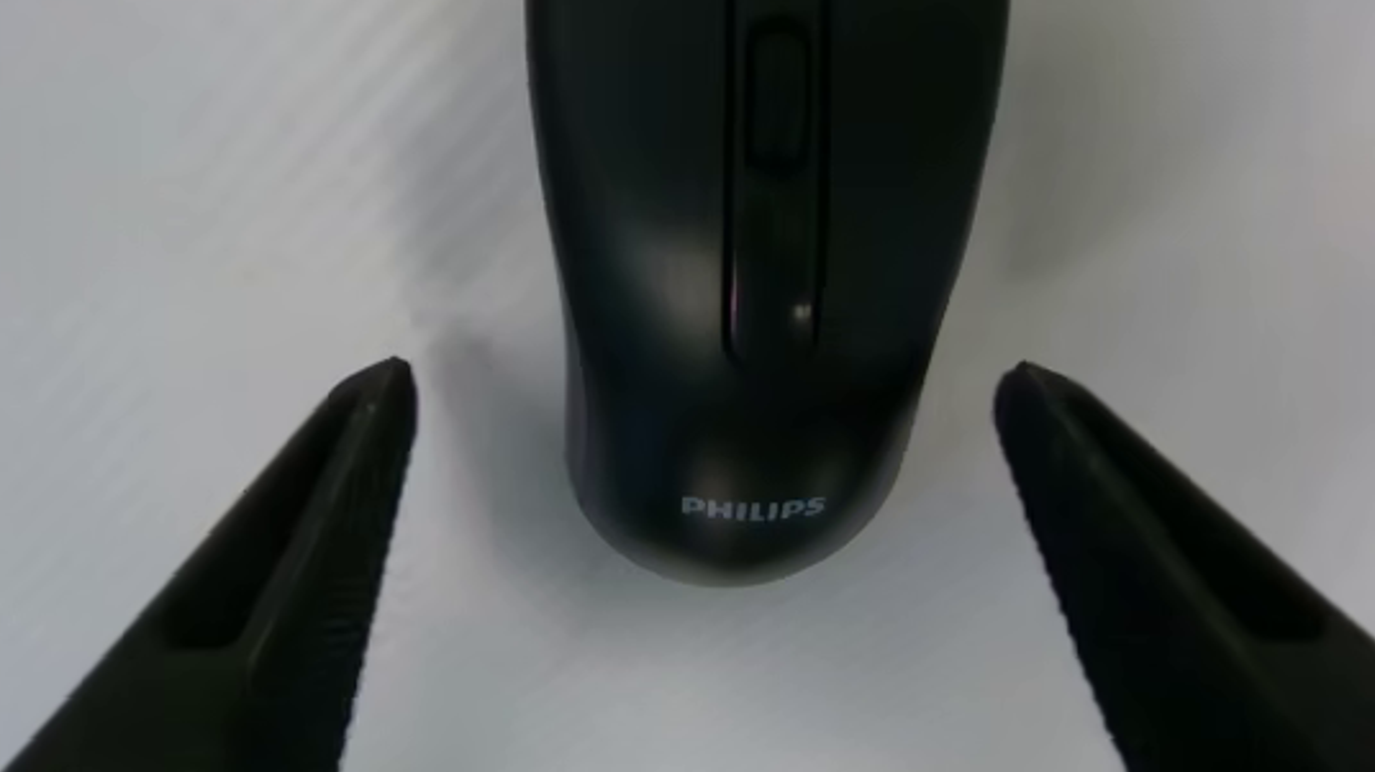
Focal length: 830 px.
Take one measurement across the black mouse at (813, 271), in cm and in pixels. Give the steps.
Real span: about 5.2 cm
Opposite edges: (560, 271), (955, 271)
Span in the image = 955 - 560 = 395 px
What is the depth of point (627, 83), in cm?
9.9
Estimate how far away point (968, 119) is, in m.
0.104
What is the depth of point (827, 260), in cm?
10.5
